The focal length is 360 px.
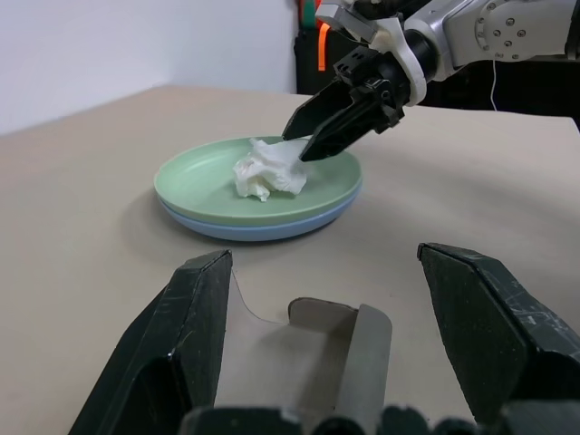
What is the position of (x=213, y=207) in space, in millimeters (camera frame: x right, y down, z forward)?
(-71, -13, 328)

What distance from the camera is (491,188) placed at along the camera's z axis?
1.116 ft

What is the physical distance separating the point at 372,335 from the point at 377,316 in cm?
1.4

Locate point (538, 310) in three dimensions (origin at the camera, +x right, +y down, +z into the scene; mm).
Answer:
(45, 16, 64)

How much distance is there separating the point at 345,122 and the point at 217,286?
23.7 cm

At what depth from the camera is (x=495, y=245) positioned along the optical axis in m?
0.271

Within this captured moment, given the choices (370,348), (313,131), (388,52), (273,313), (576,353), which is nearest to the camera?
(576,353)

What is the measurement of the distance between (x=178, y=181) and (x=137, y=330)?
31.1cm

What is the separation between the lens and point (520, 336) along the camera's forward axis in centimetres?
6.0

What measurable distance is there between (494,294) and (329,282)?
17.5 cm

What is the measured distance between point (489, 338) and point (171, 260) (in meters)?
0.242

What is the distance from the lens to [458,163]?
38.8 centimetres

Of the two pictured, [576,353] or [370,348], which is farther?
[370,348]

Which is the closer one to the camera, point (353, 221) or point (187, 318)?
point (187, 318)

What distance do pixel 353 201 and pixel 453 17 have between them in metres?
0.161

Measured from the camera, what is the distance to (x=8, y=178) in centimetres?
41.5

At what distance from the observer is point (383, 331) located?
6.88 inches

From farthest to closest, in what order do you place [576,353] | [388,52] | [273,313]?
1. [388,52]
2. [273,313]
3. [576,353]

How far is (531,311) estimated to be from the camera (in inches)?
2.50

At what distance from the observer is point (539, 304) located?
6.5cm

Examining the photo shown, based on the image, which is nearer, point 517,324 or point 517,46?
point 517,324

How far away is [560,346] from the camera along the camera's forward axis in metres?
0.057

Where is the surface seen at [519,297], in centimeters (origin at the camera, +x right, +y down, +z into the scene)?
(4.3, 1.4, 6.7)
